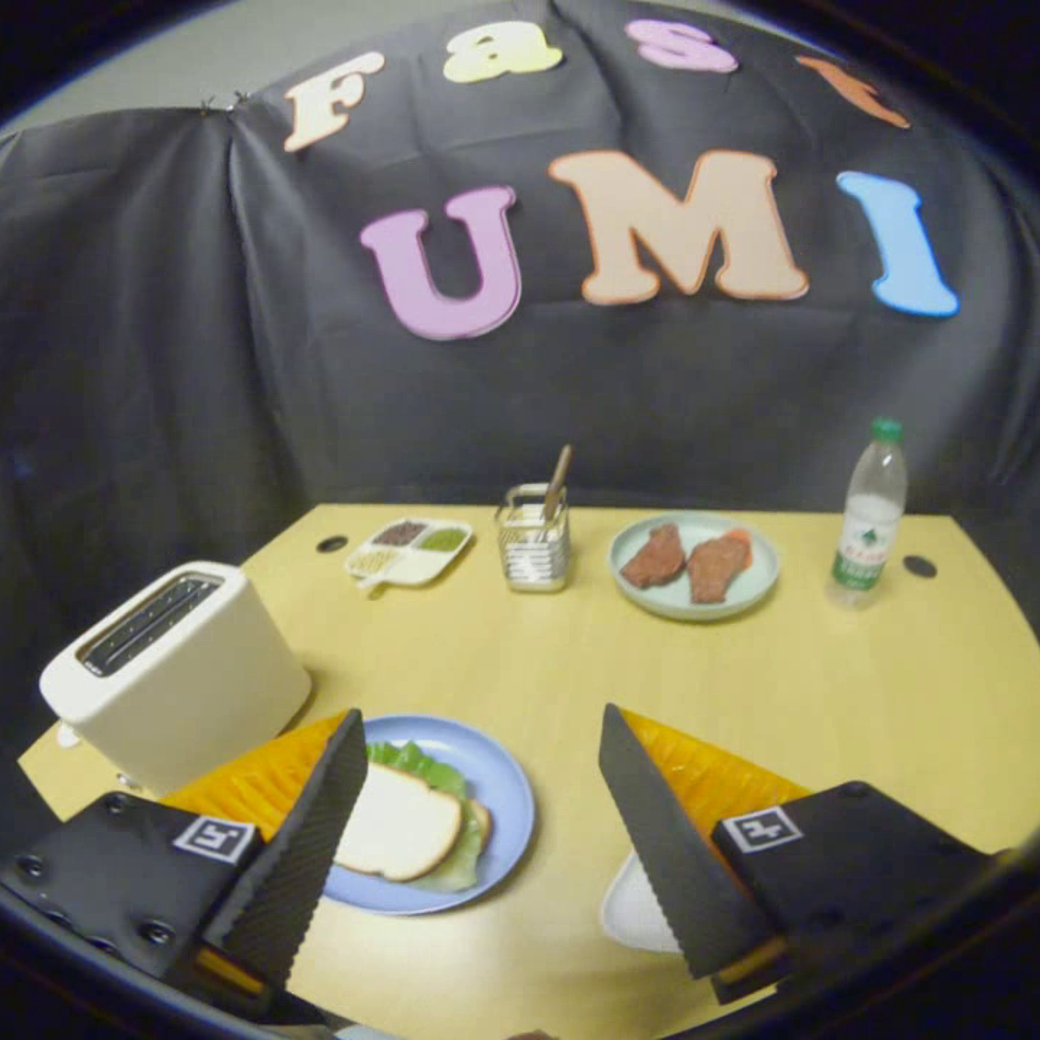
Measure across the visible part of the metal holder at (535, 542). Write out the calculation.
Physical size ≈ 8.5 cm
Opposite edges: (497, 540), (569, 535)
Size in the image = √((569 - 497)² + (540 - 535)²) = 72 px
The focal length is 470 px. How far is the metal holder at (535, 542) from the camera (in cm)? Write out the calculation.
Distance = focal length × physical size / size in the image = 470 × 8.5 / 72 = 55.5 cm
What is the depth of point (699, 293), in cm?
56.7
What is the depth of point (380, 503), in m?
1.039
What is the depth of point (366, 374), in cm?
88.4
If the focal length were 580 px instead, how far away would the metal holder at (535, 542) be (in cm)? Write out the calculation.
Distance = focal length × physical size / size in the image = 580 × 8.5 / 72 = 68.5 cm
